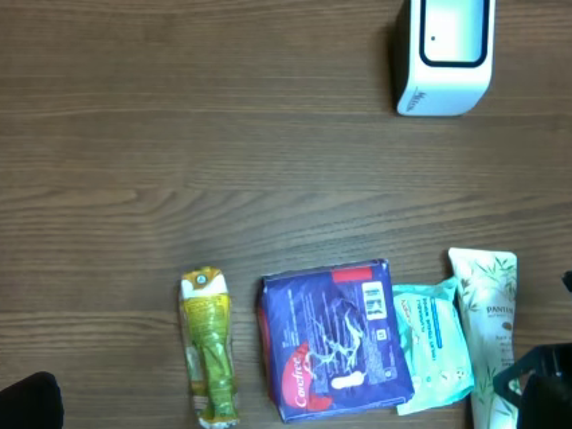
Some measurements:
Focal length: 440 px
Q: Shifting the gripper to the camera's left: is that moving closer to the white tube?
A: no
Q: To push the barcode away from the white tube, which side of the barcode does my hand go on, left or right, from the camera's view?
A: right
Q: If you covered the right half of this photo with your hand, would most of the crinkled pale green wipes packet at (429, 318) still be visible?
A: no
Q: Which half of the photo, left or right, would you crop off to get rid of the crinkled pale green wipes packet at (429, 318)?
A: right
